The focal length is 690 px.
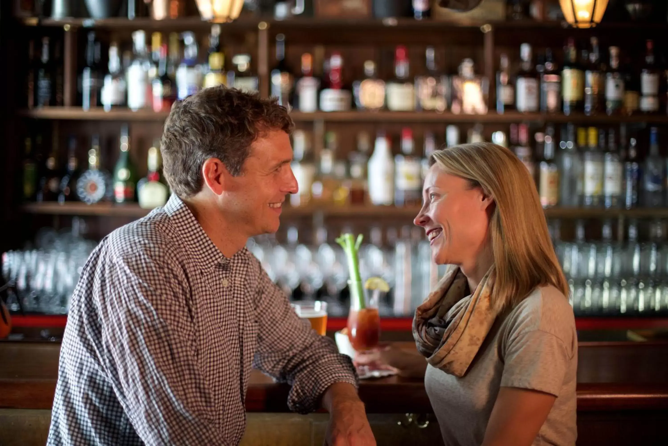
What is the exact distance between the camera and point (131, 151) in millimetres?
3529

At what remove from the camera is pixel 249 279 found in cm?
140

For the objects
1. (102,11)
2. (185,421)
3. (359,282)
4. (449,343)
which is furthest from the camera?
(102,11)

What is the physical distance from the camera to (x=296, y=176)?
3297 millimetres

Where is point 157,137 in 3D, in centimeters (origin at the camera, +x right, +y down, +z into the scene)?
(-90, -44, 353)

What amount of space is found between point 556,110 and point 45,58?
248 centimetres

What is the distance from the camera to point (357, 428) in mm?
1217

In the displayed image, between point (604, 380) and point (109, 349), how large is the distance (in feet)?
3.56

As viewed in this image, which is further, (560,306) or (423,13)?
(423,13)

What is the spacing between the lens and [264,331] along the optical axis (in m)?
1.44

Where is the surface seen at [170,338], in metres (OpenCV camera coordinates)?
(-0.25, 0.18, 1.08)

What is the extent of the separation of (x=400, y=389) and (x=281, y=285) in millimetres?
1909

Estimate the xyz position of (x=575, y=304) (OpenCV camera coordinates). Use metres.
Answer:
(1.16, 0.39, 3.30)

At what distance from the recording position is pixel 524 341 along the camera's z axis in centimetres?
113

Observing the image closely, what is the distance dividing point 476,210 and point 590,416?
21.6 inches

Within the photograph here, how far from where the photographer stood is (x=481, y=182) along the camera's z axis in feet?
4.23

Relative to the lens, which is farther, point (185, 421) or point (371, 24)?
point (371, 24)

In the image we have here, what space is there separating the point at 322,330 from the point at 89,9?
2278 millimetres

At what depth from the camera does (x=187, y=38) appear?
134 inches

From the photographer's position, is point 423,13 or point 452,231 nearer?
point 452,231

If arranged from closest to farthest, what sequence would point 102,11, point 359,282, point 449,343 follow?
point 449,343 → point 359,282 → point 102,11

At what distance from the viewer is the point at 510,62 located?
3.50 metres

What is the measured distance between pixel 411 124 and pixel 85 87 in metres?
1.60
